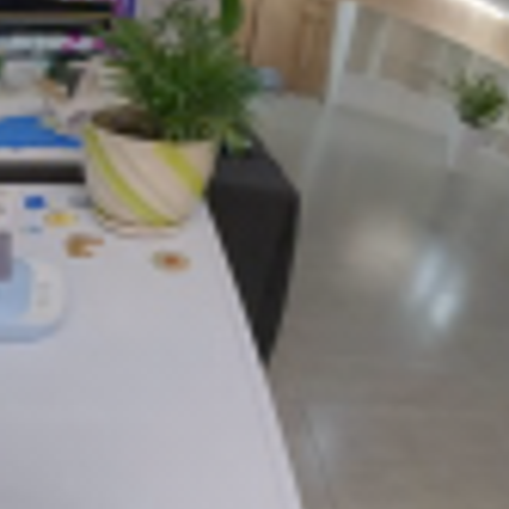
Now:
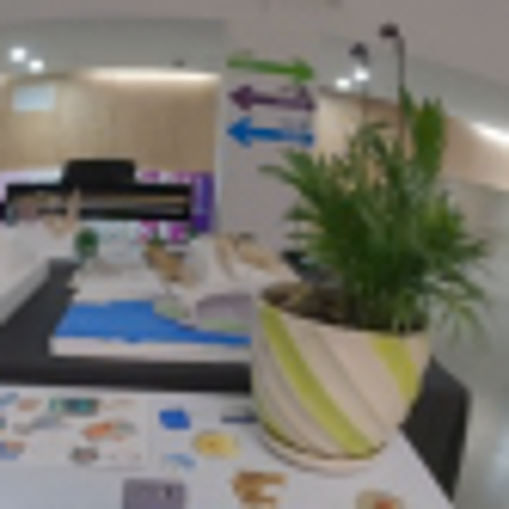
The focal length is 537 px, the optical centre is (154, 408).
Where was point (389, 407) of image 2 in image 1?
[177, 194]
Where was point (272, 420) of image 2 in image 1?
[96, 201]
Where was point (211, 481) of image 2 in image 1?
[50, 241]
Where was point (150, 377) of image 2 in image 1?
[27, 173]
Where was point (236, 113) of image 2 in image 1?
out of view
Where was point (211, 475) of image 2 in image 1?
[51, 237]
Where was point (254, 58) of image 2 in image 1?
out of view
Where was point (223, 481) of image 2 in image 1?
[58, 241]
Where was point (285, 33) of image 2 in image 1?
out of view
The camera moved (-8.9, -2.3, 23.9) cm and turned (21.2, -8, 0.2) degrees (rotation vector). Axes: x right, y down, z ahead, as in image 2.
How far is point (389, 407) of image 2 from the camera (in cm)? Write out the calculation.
Same point in image 1: (177, 194)
Lens distortion: too large to triangulate
Depth ~ 44.3 cm
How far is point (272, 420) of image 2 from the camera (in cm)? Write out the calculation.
Same point in image 1: (96, 201)
Lens distortion: too large to triangulate
Depth ~ 50.0 cm
